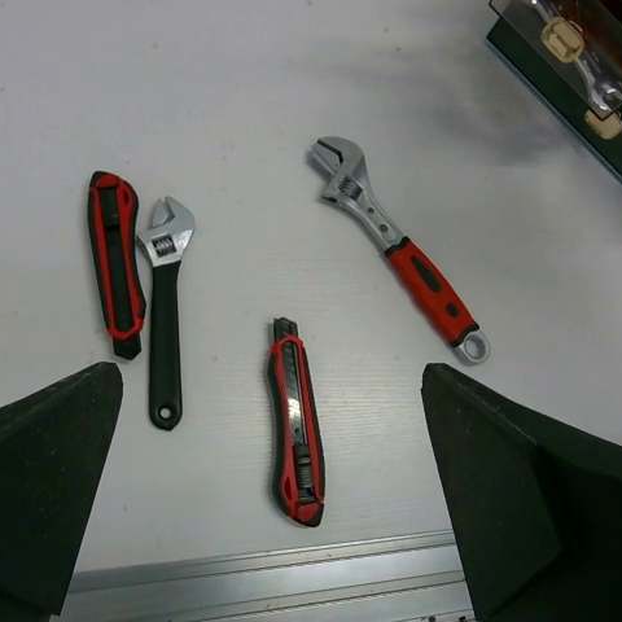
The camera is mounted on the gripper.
If you cut out the red-handled adjustable wrench near column 398, row 246 and the black-handled adjustable wrench near column 165, row 305 and pasted them in a row keeping their left-to-right order, which would be leftmost, the black-handled adjustable wrench near column 165, row 305 or the red-handled adjustable wrench near column 398, row 246? Return JSON.
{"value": "the black-handled adjustable wrench"}
If someone said the black-handled adjustable wrench near column 165, row 305 is to the right of the red-handled adjustable wrench near column 398, row 246 in this photo, would they be wrong? Return JSON.
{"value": "yes"}
